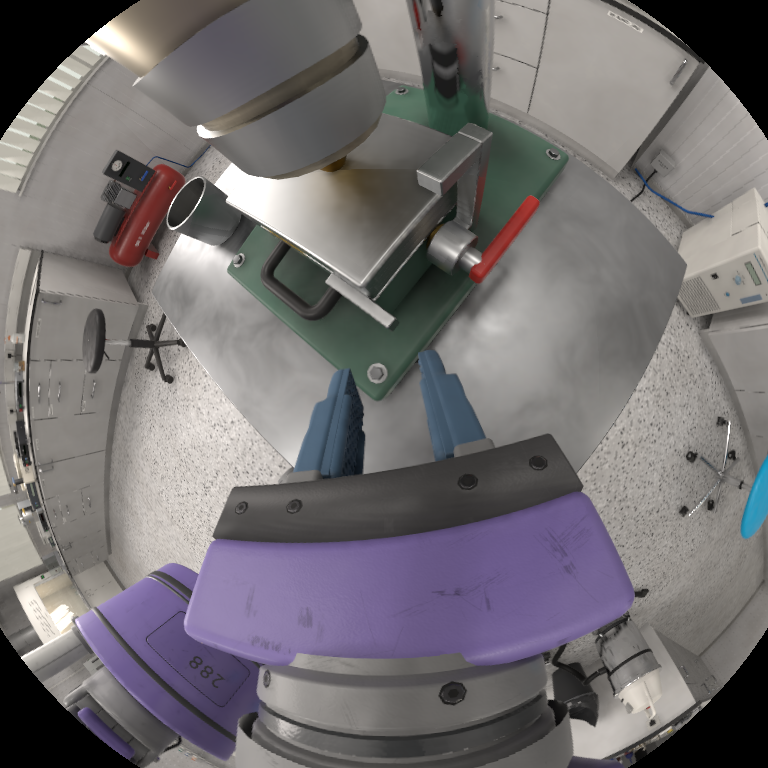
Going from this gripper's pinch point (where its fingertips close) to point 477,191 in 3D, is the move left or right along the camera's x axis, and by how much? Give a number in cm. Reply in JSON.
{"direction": "right", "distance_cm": 4.5}

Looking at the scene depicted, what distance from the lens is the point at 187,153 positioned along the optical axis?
1163 millimetres

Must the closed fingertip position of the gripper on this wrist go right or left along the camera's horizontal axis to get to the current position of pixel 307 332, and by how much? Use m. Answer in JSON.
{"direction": "left", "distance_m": 0.068}

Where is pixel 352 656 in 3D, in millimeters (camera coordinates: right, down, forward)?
(-5, 45, 29)

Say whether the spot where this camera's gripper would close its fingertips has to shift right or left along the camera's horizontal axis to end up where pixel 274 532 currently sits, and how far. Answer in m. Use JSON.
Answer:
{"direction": "left", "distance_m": 0.030}

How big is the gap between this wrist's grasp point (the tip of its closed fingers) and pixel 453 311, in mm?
96

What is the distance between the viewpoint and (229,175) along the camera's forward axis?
0.28 m

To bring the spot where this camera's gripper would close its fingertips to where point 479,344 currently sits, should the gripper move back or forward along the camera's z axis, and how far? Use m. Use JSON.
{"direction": "forward", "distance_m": 0.069}

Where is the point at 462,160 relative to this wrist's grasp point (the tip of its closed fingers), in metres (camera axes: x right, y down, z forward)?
(0.027, -0.083, -0.077)

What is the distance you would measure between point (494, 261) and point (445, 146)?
3.25 inches

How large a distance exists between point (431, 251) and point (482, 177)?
58 millimetres

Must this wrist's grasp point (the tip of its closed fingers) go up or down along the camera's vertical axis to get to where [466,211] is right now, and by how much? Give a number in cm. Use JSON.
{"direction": "up", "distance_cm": 10.0}

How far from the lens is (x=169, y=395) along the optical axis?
52.46 inches

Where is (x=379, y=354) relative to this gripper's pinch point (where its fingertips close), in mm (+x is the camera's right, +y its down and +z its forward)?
(-6, -21, 58)

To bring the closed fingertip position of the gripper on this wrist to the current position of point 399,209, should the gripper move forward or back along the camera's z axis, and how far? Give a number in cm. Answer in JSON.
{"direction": "back", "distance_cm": 2.5}

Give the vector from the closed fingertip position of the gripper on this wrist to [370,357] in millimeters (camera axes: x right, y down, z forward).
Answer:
(-14, -19, 59)

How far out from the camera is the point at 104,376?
1248mm

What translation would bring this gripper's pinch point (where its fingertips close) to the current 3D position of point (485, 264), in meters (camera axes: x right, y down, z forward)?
(0.058, -0.070, -0.008)

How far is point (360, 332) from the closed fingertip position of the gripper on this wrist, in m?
0.07
